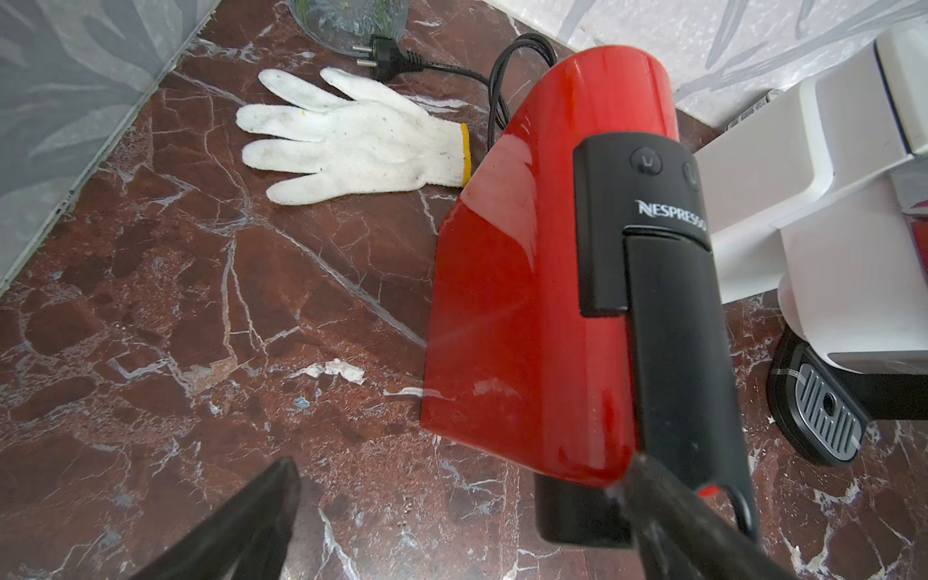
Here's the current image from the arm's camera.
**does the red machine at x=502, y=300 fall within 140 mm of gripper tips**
yes

